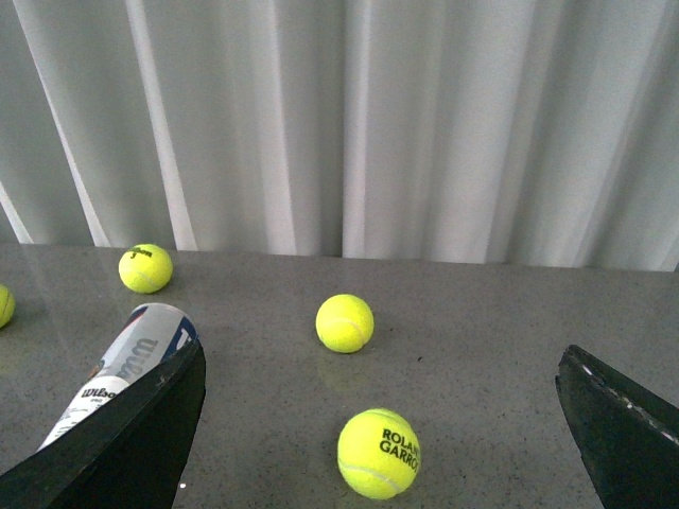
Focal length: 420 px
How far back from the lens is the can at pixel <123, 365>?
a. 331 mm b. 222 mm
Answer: a
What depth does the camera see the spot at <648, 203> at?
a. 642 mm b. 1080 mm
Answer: a
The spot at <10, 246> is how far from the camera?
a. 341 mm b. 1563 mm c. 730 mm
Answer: c
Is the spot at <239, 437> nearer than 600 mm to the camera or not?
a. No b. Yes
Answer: b
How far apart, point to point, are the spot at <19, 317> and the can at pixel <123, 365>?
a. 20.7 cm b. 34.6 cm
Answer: b
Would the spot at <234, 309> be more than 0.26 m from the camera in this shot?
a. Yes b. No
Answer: a
